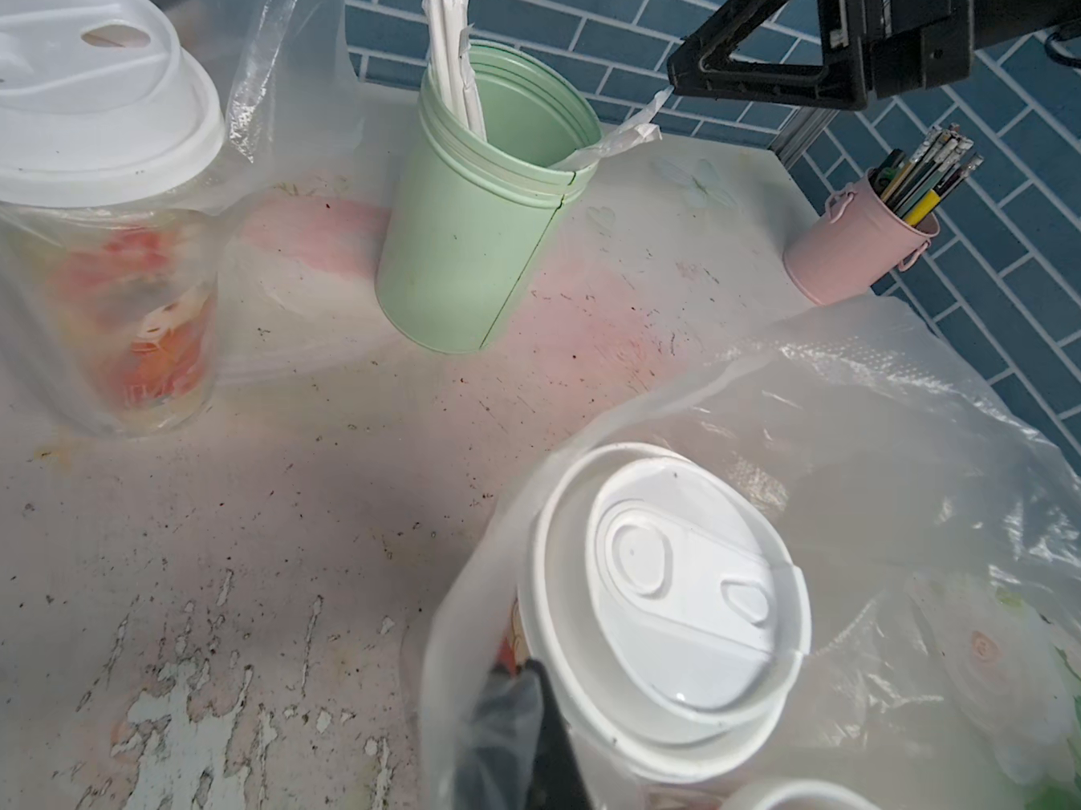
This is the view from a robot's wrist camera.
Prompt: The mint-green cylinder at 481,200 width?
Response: ~0.10 meters

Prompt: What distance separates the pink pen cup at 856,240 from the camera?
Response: ~0.57 meters

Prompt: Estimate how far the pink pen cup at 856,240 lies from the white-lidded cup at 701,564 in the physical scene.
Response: ~0.58 meters

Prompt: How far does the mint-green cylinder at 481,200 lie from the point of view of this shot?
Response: ~0.29 meters

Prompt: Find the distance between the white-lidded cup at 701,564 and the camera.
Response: ~0.12 meters

